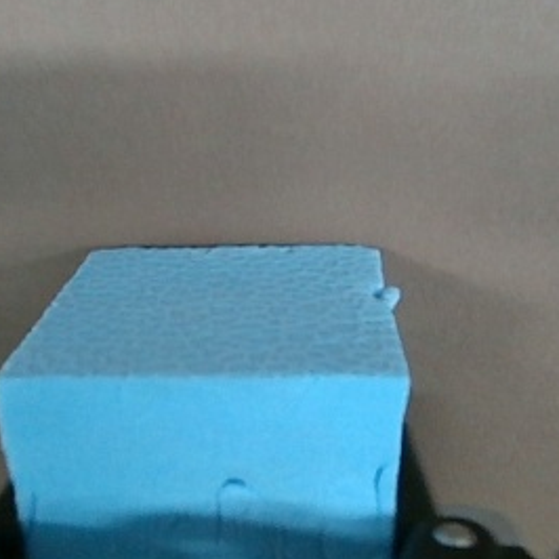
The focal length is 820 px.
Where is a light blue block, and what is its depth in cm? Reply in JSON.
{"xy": [202, 400], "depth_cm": 11.3}
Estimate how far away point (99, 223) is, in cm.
16.7
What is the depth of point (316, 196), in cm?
16.3
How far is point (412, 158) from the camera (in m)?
0.16
